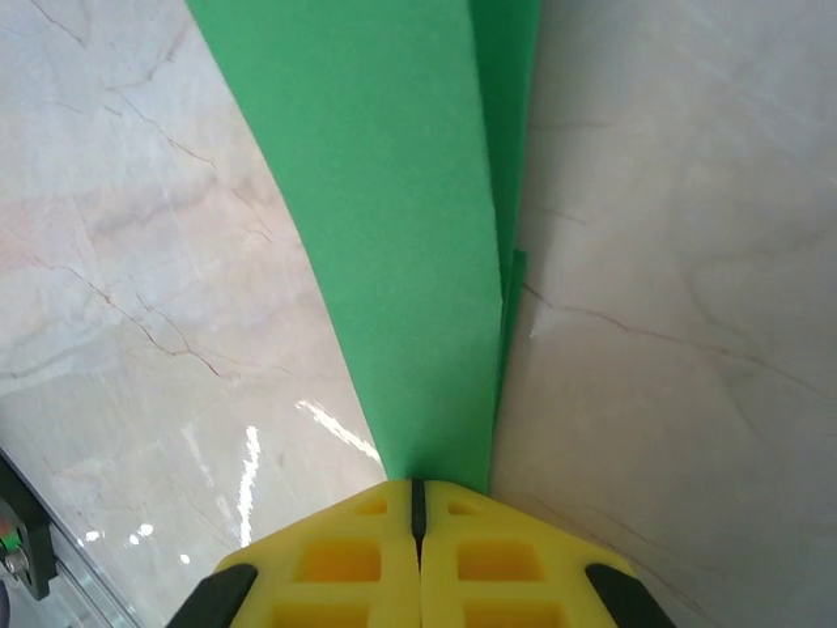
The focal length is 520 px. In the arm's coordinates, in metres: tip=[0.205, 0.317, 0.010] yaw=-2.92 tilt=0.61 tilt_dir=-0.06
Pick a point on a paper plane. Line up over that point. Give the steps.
Paper plane: at (392, 236)
Where the gripper would land: (430, 499)
Gap right in the image ~ 0.000 m
Gap up in the image ~ 0.050 m
Image right, in the arm's axes = (cos(yaw), sin(yaw)) = (cos(-2.92), sin(-2.92)) = (-0.976, -0.220)
Image up, in the arm's axes = (-sin(yaw), cos(yaw)) = (0.220, -0.976)
Move = gap right * image right + gap up * image up = 0.000 * (-0.976, -0.220) + 0.050 * (0.220, -0.976) = (0.011, -0.049) m
Target = tip + move = (0.205, 0.317) + (0.011, -0.049) = (0.216, 0.268) m
Length of the move = sqrt(0.011**2 + (-0.049)**2) = 0.050 m
Lined up to begin with (within 0.02 m)? 0.050 >= 0.02, so no
